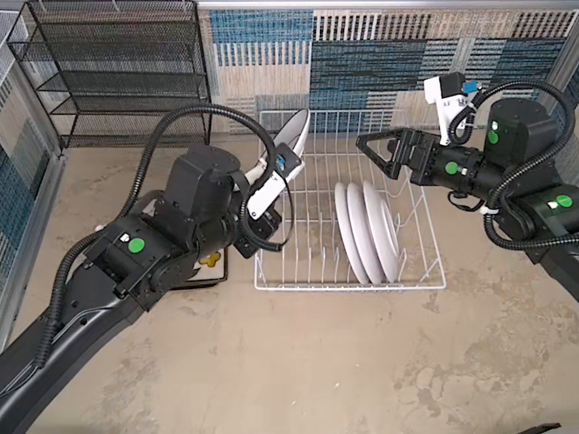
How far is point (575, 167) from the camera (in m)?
1.11
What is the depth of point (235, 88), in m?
1.16
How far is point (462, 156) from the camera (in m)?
0.61
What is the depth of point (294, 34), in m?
1.06
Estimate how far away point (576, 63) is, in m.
1.08
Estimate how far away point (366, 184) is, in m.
0.92
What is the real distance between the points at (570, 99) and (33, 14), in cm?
114.2
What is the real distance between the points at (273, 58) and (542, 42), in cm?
58.5
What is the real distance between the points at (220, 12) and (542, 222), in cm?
74.3
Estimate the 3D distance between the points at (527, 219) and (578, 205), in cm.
5.5
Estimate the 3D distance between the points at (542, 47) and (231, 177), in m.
0.90
